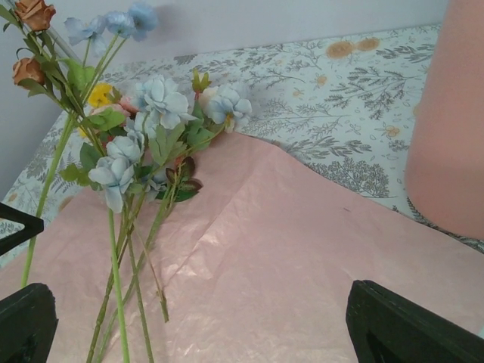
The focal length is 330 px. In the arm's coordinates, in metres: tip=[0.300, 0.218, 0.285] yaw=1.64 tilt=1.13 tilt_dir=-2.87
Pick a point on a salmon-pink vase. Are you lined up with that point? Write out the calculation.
Salmon-pink vase: pixel (462, 156)
Spot straight below the gripper: below the picture
Offset right in the picture ≈ 0.140 m
Offset up in the picture ≈ 0.131 m
Picture right, in the arm's axes = (cos(yaw), sin(yaw)) = (cos(1.64), sin(1.64)) = (-0.069, 0.998)
Picture up, in the arm's axes = (-sin(yaw), cos(yaw)) = (-0.998, -0.069)
Move = offset right · picture right + offset up · picture up = 0.140 · (-0.069, 0.998) + 0.131 · (-0.998, -0.069) = (-0.140, 0.131) m
New position = tip + move = (0.300, 0.218) + (-0.140, 0.131) = (0.160, 0.349) m
Length of the move = √((-0.140)² + 0.131²) = 0.192 m
Lined up (within 0.02 m)? 0.192 ≥ 0.02, so no
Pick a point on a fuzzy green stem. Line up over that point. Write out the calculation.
Fuzzy green stem: pixel (124, 333)
Spot straight below the gripper: below the picture
Offset right in the picture ≈ -0.214 m
Offset up in the picture ≈ 0.057 m
Picture right, in the arm's axes = (cos(yaw), sin(yaw)) = (cos(1.64), sin(1.64)) = (-0.069, 0.998)
Picture up, in the arm's axes = (-sin(yaw), cos(yaw)) = (-0.998, -0.069)
Move = offset right · picture right + offset up · picture up = -0.214 · (-0.069, 0.998) + 0.057 · (-0.998, -0.069) = (-0.042, -0.218) m
New position = tip + move = (0.300, 0.218) + (-0.042, -0.218) = (0.258, 0.000) m
Length of the move = √((-0.042)² + (-0.218)²) = 0.222 m
Already lined up (within 0.02 m)? 0.222 ≥ 0.02, so no
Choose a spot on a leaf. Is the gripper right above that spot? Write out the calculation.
Leaf: pixel (88, 154)
Spot straight below the gripper: below the picture
Offset right in the picture ≈ -0.262 m
Offset up in the picture ≈ 0.292 m
Picture right, in the arm's axes = (cos(yaw), sin(yaw)) = (cos(1.64), sin(1.64)) = (-0.069, 0.998)
Picture up, in the arm's axes = (-sin(yaw), cos(yaw)) = (-0.998, -0.069)
Move = offset right · picture right + offset up · picture up = -0.262 · (-0.069, 0.998) + 0.292 · (-0.998, -0.069) = (-0.273, -0.282) m
New position = tip + move = (0.300, 0.218) + (-0.273, -0.282) = (0.027, -0.064) m
Length of the move = √((-0.273)² + (-0.282)²) = 0.392 m
Lined up (within 0.02 m)? 0.392 ≥ 0.02, so no
